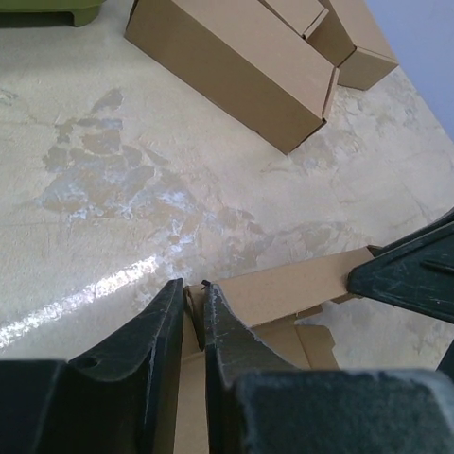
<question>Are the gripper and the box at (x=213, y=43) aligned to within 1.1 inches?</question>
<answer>yes</answer>
